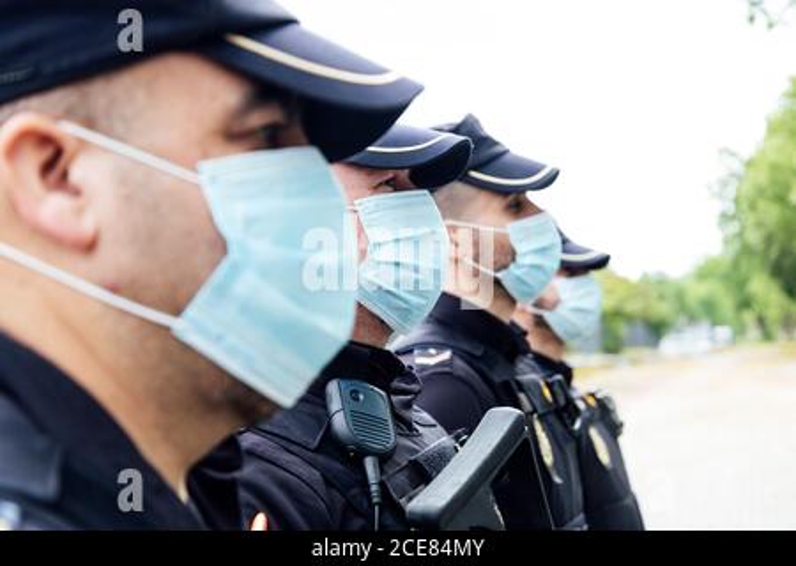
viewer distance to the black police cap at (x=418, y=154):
1.4 metres
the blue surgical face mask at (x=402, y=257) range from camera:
1.4 metres
